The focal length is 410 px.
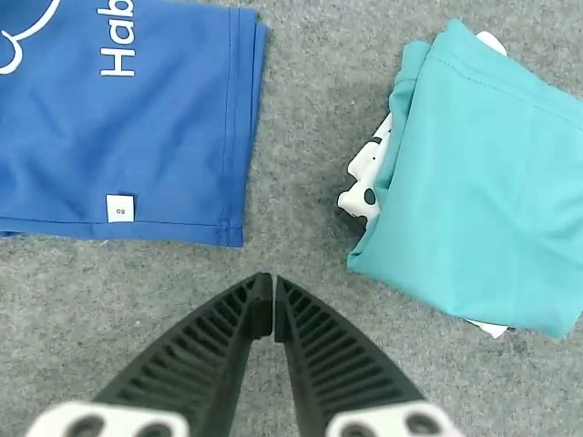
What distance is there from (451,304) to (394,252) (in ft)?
0.165

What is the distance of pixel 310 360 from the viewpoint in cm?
9.6

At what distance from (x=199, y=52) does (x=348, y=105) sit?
10.7 centimetres

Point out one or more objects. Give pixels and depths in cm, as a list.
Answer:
- folded teal shirt (483, 181): 25.2 cm

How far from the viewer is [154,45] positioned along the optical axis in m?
0.252

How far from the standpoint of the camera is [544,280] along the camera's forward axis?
0.254m

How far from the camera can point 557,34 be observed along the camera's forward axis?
13.59 inches

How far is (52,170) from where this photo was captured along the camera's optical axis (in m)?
0.234

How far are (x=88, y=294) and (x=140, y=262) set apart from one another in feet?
0.110

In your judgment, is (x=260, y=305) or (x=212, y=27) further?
(x=212, y=27)

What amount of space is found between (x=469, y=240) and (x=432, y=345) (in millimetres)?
92

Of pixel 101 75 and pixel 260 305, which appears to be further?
pixel 101 75

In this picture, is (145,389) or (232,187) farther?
(232,187)

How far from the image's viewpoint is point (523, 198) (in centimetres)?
25.6

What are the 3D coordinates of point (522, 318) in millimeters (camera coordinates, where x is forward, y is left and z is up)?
(252, -136, -61)

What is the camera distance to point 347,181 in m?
0.266

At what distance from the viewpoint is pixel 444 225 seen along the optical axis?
0.246 metres

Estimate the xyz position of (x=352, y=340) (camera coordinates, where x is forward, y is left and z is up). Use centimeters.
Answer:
(10.4, -1.3, -3.1)
